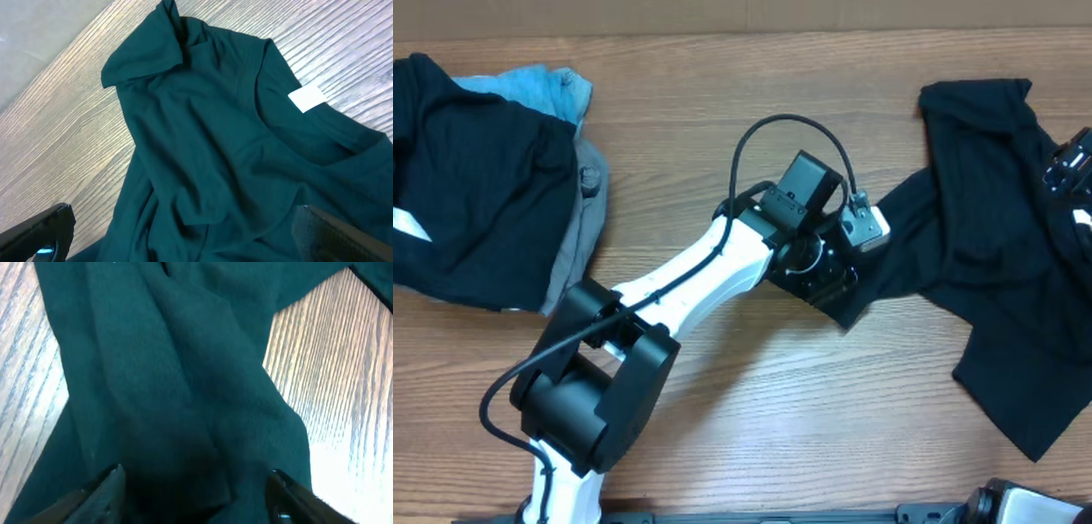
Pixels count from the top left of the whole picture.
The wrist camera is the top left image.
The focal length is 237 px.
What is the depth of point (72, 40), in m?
0.466
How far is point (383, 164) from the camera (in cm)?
24.1
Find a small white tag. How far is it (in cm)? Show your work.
Position in the image: (306, 98)
Endpoints: (295, 103), (321, 91)
Size in pixels = √((321 - 295)² + (103 - 91)²) = 29 px
Physical size ≈ 3.3 cm
Depth = focal length · physical size / size in pixels = 237 · 3.3 / 29 = 27.0 cm
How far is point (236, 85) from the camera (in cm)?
32.0
